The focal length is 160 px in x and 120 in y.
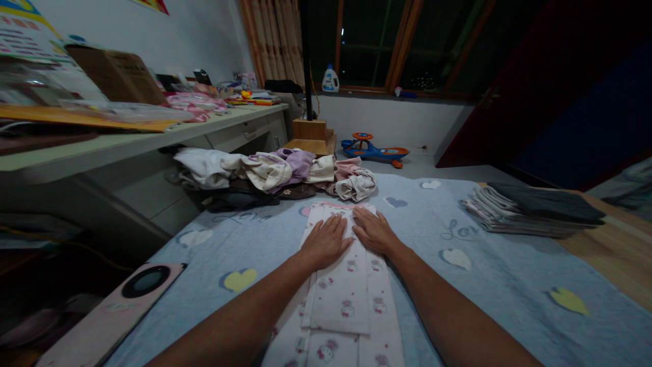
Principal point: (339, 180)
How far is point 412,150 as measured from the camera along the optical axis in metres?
2.27

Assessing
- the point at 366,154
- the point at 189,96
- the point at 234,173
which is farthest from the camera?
the point at 366,154

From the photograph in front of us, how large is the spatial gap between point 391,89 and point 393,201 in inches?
76.38

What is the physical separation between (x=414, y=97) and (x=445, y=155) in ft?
3.20

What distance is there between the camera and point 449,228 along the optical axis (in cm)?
45.7

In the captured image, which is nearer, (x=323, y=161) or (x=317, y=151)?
(x=323, y=161)

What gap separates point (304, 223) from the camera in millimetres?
430

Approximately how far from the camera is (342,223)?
40.8cm

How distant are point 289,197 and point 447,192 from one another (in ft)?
1.85

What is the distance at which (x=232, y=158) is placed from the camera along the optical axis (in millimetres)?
423

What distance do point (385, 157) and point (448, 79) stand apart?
53.59 inches

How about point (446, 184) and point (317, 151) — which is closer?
point (446, 184)

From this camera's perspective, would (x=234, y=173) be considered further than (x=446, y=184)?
No

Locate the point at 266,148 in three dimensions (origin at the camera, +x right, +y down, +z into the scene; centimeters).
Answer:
(-49.6, -29.0, 107.4)

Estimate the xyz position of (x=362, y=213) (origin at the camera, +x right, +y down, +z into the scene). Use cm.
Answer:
(6.3, 11.7, 43.0)

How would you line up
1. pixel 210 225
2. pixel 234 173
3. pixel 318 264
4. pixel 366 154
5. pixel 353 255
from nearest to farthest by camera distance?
pixel 318 264 → pixel 353 255 → pixel 210 225 → pixel 234 173 → pixel 366 154

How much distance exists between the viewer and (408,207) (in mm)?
524

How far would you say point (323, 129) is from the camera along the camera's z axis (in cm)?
93.0

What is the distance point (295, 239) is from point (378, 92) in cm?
216.0

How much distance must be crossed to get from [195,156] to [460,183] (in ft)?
2.84

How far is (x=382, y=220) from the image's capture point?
1.377 feet

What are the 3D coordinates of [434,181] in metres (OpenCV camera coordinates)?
(0.391, 0.004, 0.650)

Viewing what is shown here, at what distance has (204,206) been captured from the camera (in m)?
0.45
